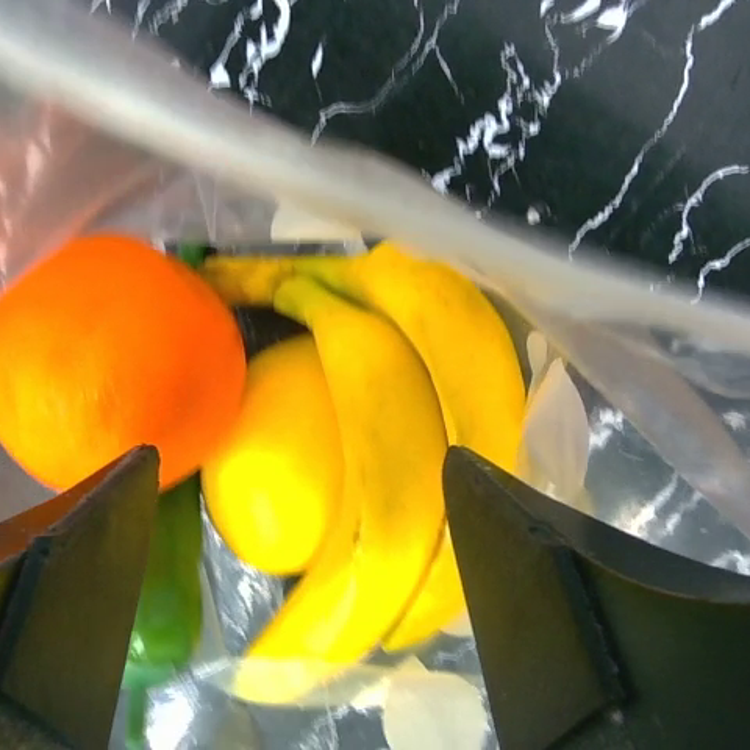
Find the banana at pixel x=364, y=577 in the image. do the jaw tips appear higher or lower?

Higher.

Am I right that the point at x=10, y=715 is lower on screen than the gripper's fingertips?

Yes.

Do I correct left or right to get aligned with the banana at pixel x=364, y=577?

Right.

